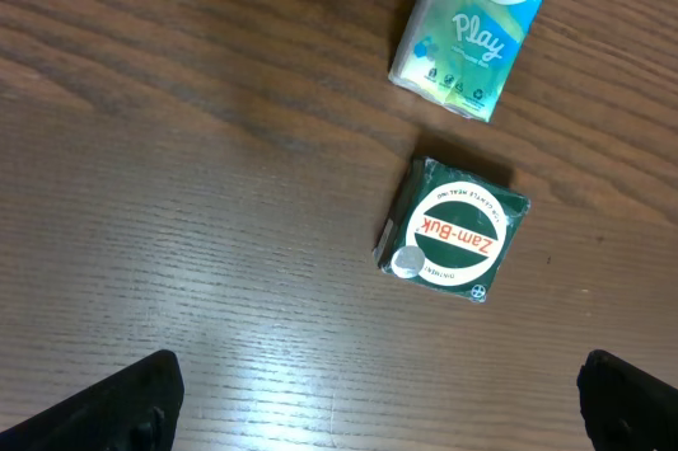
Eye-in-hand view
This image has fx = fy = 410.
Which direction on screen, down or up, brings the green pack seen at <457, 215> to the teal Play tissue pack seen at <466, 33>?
Up.
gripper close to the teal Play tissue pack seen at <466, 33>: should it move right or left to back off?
Left.
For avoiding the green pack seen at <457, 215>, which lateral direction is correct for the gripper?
Left.
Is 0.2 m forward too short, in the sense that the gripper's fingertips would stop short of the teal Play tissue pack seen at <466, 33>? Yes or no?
No.
